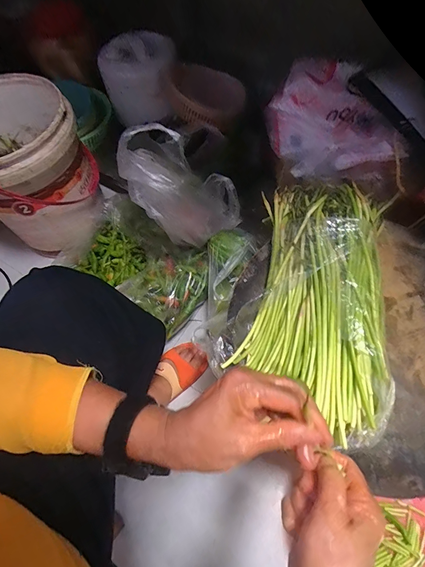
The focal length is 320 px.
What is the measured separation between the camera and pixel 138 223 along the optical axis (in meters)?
0.870

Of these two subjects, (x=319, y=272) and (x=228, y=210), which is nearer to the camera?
(x=319, y=272)

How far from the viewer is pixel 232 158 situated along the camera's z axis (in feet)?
2.962

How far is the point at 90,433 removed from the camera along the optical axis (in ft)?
0.906

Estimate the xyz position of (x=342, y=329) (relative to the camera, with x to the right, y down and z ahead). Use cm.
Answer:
(18.0, 6.3, 44.5)

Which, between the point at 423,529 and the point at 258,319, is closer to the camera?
the point at 258,319

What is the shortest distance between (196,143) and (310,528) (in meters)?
0.780

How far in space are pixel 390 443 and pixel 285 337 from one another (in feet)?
0.630

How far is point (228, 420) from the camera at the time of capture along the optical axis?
0.257 meters

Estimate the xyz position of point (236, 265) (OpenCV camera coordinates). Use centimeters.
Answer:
(5.4, -4.0, 71.7)

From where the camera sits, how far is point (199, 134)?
79.7cm

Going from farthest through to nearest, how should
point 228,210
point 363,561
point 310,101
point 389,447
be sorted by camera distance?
point 228,210 > point 310,101 > point 389,447 > point 363,561

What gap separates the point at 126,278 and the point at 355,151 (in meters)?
0.557

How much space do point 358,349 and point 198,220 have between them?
43.9 cm

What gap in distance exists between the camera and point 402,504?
0.645 metres

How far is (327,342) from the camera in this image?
0.448 meters

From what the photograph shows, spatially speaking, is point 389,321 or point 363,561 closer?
point 363,561

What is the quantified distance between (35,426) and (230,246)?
0.554 metres

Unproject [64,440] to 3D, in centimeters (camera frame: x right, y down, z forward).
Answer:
(-12.8, 13.5, 27.7)

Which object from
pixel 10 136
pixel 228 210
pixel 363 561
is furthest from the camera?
pixel 10 136

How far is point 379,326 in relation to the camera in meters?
0.464

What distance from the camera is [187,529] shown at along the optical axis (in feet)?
2.176

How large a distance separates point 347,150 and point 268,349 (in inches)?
15.29
